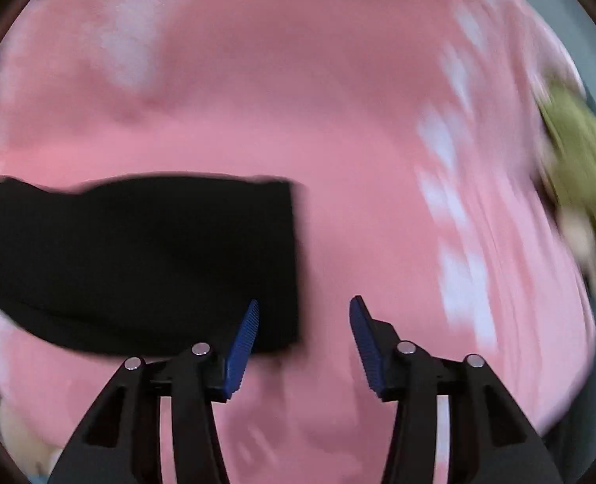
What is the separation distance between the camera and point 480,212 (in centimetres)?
31.4

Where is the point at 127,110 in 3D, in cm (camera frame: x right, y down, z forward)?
(-31.1, -23.5, 30.6)

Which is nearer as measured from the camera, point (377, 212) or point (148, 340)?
point (148, 340)

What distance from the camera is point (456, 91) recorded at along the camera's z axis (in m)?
0.308

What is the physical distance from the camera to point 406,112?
32.8 cm

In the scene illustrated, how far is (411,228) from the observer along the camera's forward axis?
24.1cm

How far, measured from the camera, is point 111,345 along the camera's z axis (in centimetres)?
12.9

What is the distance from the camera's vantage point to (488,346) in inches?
6.78

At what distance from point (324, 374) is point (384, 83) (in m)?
0.399

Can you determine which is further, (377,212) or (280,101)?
(280,101)

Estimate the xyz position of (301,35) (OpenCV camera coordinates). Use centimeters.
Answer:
(0.3, -31.3, 26.8)

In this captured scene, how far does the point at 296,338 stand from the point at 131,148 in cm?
35.4

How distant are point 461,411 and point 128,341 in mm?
196

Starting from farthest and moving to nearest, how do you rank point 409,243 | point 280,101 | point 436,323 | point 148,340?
point 280,101 > point 409,243 > point 436,323 > point 148,340

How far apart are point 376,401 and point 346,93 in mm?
388

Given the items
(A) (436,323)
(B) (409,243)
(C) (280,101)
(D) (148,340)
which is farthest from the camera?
(C) (280,101)

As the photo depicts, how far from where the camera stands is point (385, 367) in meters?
0.072

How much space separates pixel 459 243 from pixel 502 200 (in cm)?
24.9

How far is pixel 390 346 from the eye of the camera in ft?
0.265

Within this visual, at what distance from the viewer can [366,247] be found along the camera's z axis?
216 mm

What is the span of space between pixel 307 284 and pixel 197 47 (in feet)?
1.260

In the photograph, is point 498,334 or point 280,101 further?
point 280,101

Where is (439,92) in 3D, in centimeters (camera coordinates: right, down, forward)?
(24.9, -26.3, 31.1)
